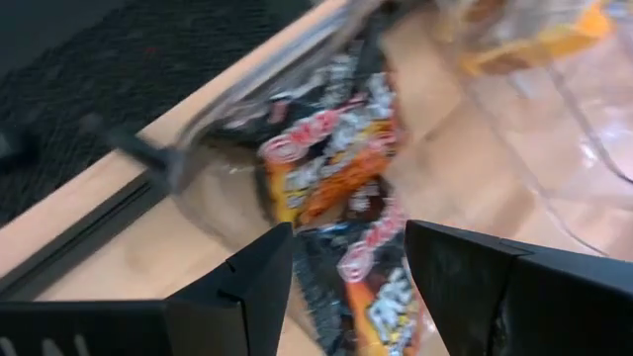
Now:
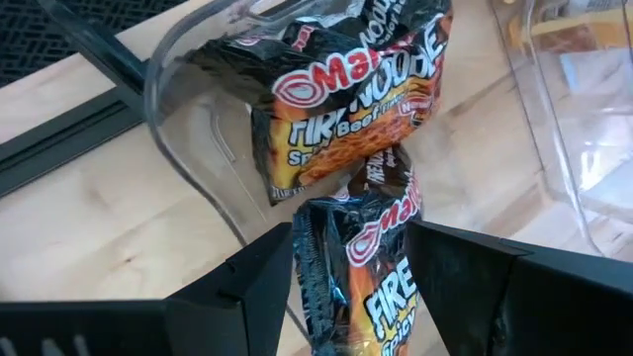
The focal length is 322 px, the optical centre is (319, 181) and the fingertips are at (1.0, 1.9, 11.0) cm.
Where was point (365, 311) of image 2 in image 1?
[367, 319]
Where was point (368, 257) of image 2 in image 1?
[362, 273]
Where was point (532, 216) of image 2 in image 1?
[523, 220]
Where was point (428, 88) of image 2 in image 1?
[391, 126]
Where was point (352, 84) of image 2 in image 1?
[325, 137]
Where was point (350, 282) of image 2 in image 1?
[348, 296]
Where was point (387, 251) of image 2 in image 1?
[378, 266]
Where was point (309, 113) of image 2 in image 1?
[294, 164]
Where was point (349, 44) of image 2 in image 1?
[313, 108]
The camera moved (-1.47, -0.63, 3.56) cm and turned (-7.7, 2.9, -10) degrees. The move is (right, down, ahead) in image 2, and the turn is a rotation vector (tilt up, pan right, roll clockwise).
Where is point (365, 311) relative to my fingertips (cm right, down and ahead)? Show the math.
Match in image 1: (367, 319)
Lens distortion: small
With the camera's turn undone = (367, 319) rotated by (7.7, -2.9, 10) degrees = (329, 274)
Parallax in y = 274 - 311 = -37 px
Pixels from centre = 274 - 181 = 93 px
Depth = (focal length * move down - pixels from centre * move ahead) / parallax = (322 * (-0.63) - 93 * 3.56) / (-37) = (-202.86 - 331.08) / (-37) = -533.94 / (-37) = 14.4 cm
Right of the camera = (x - centre x) * depth / focal length = (365 - 319) * 14.4 / 322 = 2.1 cm
Down from the camera = (y - centre y) * depth / focal length = (311 - 181) * 14.4 / 322 = 5.8 cm
Offset = (right, down, depth) - fingertips = (2.1, 5.8, 14.4) - (1.0, 1.9, 11.0) = (1.1, 3.9, 3.4) cm
Would the fingertips close on that exact spot? no
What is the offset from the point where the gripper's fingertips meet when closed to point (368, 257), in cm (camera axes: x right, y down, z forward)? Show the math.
Match in image 1: (362, 273)
Lens distortion: small
With the camera's turn undone = (362, 273) rotated by (7.7, -2.9, 10) degrees = (332, 232)
Parallax in x = 332 - 368 = -36 px
Pixels from centre = 332 - 319 = 13 px
Depth = (focal length * move right - pixels from centre * move ahead) / parallax = (322 * (-1.47) - 13 * 3.56) / (-36) = (-473.34 - 46.28) / (-36) = -519.62 / (-36) = 14.4 cm
Right of the camera = (x - centre x) * depth / focal length = (368 - 319) * 14.4 / 322 = 2.2 cm
Down from the camera = (y - centre y) * depth / focal length = (257 - 181) * 14.4 / 322 = 3.4 cm
Offset = (right, down, depth) - fingertips = (2.2, 3.4, 14.4) - (1.0, 1.9, 11.0) = (1.2, 1.5, 3.4) cm
Would the fingertips close on that exact spot? no
